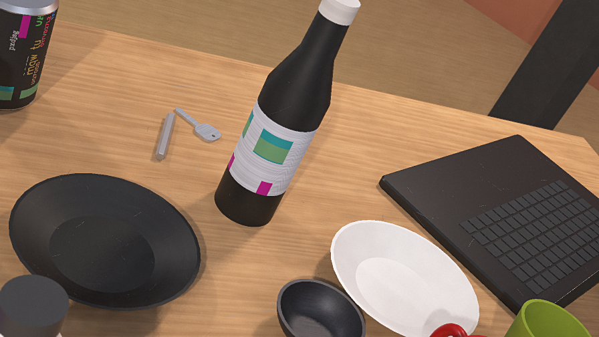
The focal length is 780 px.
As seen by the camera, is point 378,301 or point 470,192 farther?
point 470,192

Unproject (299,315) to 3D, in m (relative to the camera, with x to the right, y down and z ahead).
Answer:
(0.000, 0.124, 0.664)

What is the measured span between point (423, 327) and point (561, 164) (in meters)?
0.516

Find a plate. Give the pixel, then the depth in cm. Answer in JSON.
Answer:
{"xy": [402, 279], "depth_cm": 76.0}

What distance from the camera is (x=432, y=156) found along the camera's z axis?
98.9 cm

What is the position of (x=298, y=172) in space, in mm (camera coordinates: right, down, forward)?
(-1, 4, 840)

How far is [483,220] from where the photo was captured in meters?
0.891

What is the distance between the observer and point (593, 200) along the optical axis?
105.0 centimetres

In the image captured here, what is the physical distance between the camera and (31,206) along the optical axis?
61.8cm

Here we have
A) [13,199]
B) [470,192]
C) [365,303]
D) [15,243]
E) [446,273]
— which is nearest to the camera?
[15,243]

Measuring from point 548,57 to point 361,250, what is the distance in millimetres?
1972

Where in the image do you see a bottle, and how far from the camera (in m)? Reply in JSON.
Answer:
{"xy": [284, 120], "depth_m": 0.667}

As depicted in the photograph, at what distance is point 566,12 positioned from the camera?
8.174 feet

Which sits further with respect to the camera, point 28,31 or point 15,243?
point 28,31

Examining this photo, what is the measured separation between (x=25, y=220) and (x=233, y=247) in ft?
0.605

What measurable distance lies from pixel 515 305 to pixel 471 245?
0.271 ft

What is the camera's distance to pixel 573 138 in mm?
1222

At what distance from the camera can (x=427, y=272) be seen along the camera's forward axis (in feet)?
2.553

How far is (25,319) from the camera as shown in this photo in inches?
13.18
